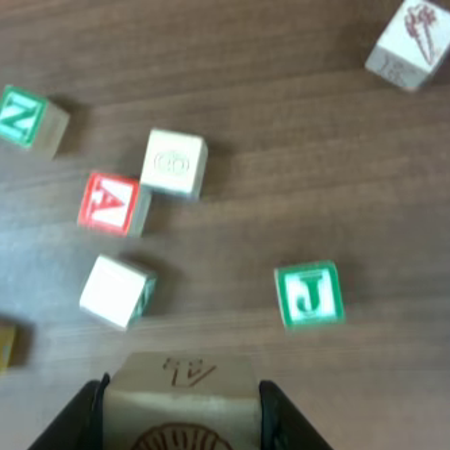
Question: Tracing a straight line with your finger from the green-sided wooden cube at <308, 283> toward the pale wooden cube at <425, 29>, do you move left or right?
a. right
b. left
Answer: a. right

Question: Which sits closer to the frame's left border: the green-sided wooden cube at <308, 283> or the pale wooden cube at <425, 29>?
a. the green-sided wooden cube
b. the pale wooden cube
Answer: a. the green-sided wooden cube

